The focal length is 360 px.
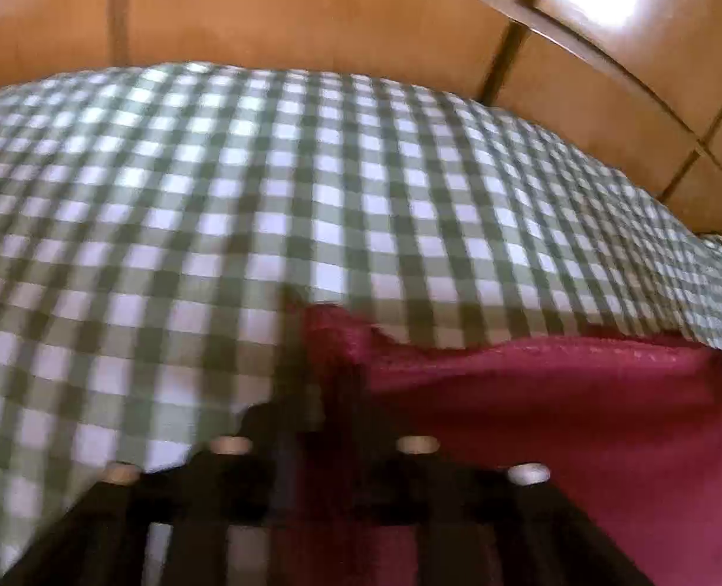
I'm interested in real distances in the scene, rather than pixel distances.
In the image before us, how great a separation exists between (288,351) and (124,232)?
105 mm

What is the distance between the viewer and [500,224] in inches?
8.99

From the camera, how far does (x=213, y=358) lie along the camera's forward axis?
134 mm

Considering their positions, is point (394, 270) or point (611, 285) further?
point (611, 285)

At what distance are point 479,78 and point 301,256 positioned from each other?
0.984ft

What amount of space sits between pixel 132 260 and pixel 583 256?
0.977 ft

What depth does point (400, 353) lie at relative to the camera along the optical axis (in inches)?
6.19

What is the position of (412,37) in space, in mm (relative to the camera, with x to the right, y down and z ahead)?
(56, -247, 288)

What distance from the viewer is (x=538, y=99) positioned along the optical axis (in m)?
0.34

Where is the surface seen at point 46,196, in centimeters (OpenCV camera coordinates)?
(-18.4, -5.8, 15.0)

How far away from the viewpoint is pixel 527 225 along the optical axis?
0.785 feet

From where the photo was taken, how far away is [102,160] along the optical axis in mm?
175

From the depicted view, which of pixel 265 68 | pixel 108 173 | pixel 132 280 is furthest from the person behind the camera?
pixel 265 68

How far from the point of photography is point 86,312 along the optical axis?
0.412 feet

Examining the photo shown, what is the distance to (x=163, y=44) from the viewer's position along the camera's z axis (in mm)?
261

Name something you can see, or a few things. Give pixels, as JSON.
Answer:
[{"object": "red garment", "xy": [560, 425]}]

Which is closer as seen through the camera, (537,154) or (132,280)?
(132,280)

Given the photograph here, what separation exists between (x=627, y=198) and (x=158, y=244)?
483 mm
